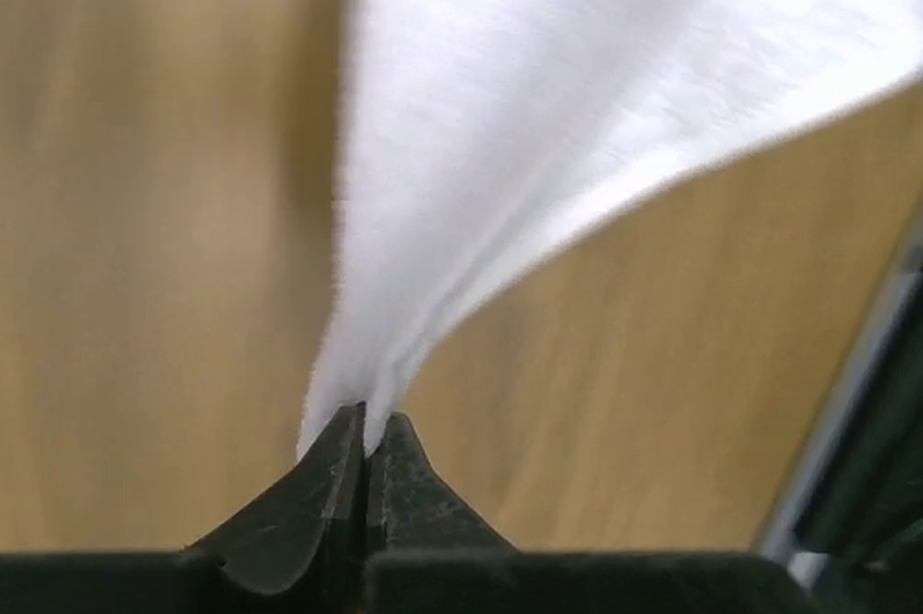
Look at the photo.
State the lateral offset of the white towel at pixel (563, 52) with respect to the gripper tips. Measure in centimeters.
4.4 cm to the right or so.
How far past the fingertips, in the pointing direction, is the white towel at pixel (563, 52)? Measure in centimeters.
I'd say 7.7 cm.
